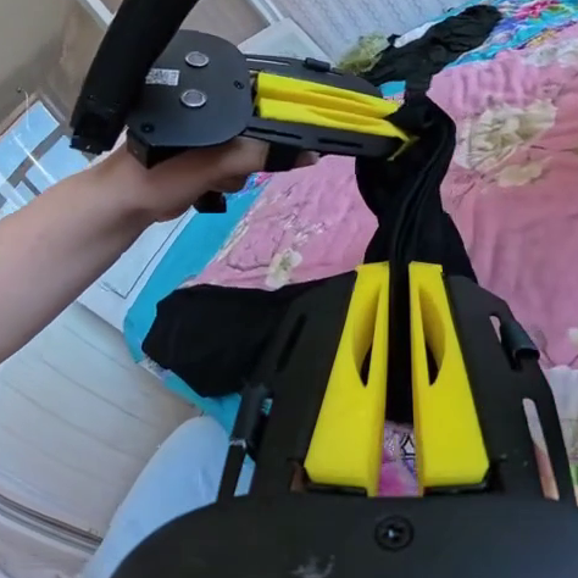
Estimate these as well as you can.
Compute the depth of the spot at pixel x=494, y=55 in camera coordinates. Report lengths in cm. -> Roughly 65.6 cm.
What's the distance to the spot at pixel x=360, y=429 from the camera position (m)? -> Close to 0.067 m.
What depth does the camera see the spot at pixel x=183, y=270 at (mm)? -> 1277 mm from the camera.
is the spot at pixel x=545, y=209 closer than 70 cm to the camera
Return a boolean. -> True
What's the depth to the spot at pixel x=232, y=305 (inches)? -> That's 28.0 in.
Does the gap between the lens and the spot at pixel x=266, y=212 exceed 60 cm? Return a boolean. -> True
